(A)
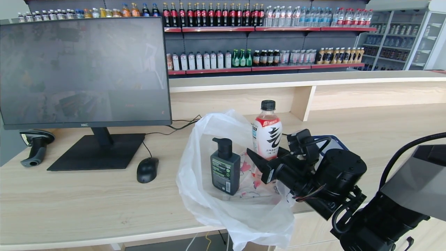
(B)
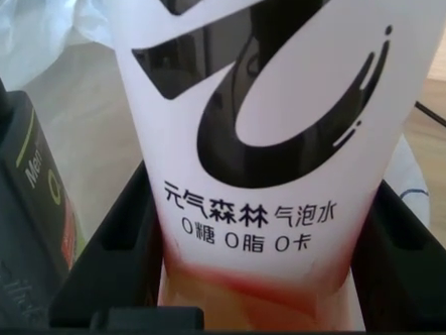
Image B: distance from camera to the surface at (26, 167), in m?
0.114 m
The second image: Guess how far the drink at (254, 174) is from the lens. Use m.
0.062 m
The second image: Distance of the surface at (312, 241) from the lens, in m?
0.075 m
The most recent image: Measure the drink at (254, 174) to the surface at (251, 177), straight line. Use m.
0.001 m
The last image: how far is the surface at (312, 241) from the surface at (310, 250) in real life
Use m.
0.003 m
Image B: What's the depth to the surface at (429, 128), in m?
0.308 m
